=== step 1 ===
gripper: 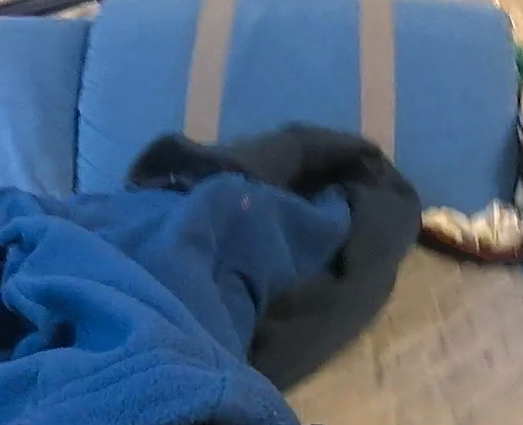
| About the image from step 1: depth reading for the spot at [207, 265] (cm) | 37.1 |
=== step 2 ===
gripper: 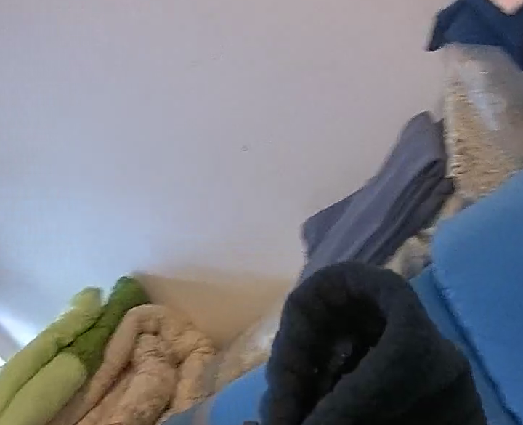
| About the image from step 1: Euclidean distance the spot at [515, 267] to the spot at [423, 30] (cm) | 33.6 |
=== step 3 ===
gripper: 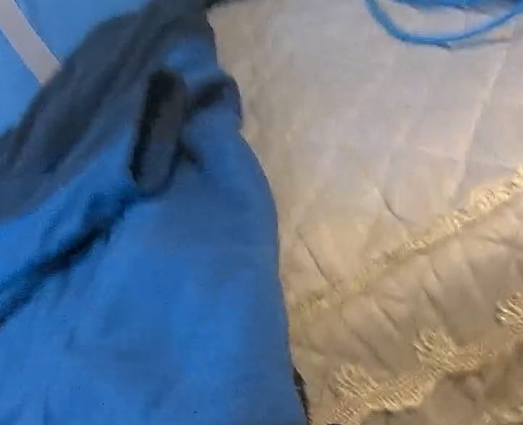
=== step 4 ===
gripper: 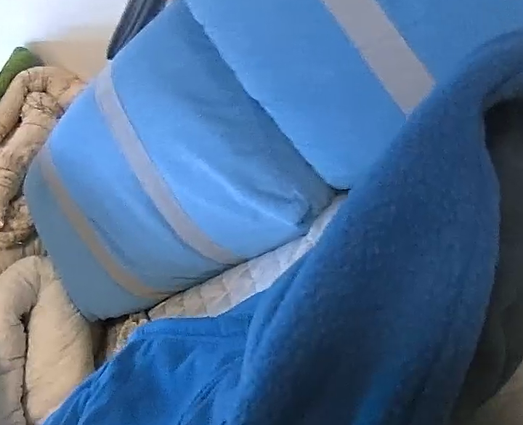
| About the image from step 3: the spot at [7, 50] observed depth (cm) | 73.4 |
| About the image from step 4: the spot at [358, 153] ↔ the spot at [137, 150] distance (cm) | 31.5 |
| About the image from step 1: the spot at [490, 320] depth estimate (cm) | 46.9 |
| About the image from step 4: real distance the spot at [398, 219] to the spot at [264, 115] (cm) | 52.9 |
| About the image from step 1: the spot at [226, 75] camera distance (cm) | 69.7 |
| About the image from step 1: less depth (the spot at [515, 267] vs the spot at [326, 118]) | spot at [515, 267] |
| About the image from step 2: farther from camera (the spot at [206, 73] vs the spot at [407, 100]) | spot at [206, 73] |
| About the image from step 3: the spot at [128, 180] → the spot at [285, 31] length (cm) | 25.1 |
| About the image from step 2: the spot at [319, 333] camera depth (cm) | 11.3 |
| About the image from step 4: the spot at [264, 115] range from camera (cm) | 60.3 |
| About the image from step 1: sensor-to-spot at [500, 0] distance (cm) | 76.7 |
